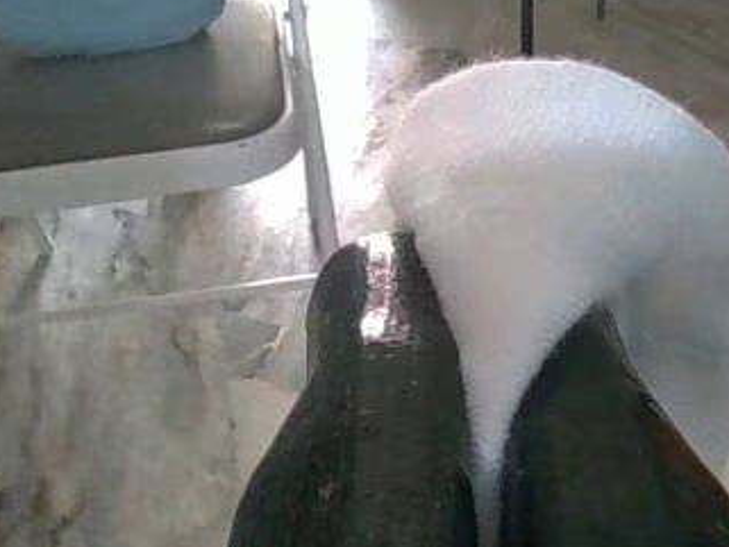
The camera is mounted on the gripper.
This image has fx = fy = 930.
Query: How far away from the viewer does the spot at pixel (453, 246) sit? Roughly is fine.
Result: 7 cm from the camera.
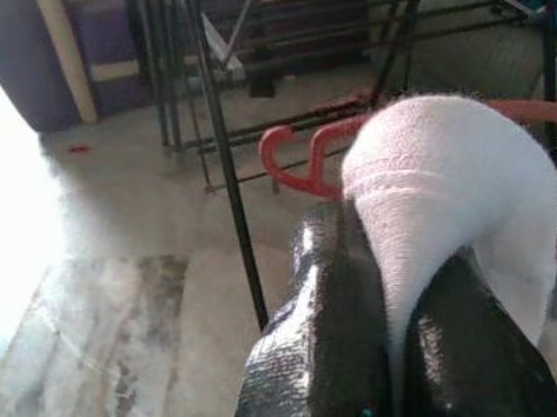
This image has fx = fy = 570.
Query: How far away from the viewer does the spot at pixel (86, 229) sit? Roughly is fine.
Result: 130 cm from the camera.
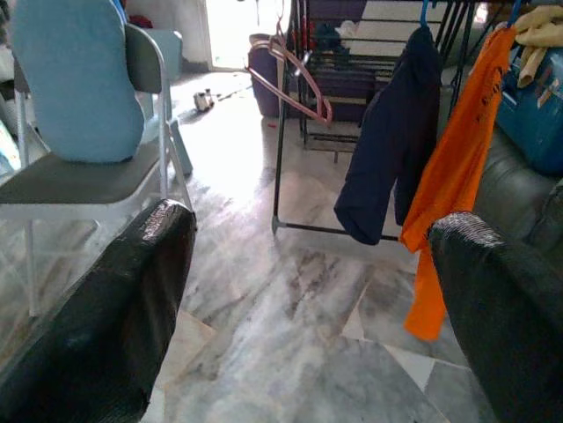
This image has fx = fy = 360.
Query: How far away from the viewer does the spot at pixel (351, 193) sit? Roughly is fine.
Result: 63 cm from the camera.
